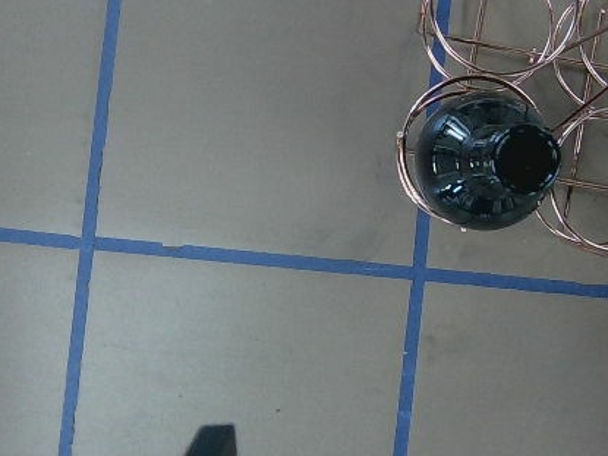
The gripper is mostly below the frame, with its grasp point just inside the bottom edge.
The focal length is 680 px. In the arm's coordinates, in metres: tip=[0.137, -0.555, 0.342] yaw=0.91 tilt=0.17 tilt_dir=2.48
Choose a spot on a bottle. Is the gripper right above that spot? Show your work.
Bottle: at (488, 156)
Where the gripper would land: (408, 299)
Offset right in the picture ~ 0.026 m
Offset up in the picture ~ 0.076 m
Picture right, in the arm's axes = (cos(yaw), sin(yaw)) = (cos(0.91), sin(0.91)) = (0.614, 0.790)
Picture up, in the arm's axes = (-sin(yaw), cos(yaw)) = (-0.790, 0.614)
Move = offset right * picture right + offset up * picture up = 0.026 * (0.614, 0.790) + 0.076 * (-0.790, 0.614) = (-0.044, 0.067) m
Goal = tip + move = (0.137, -0.555) + (-0.044, 0.067) = (0.093, -0.488) m
Distance to move = sqrt((-0.044)**2 + 0.067**2) = 0.080 m
Lined up (within 0.02 m)? 0.080 >= 0.02, so no
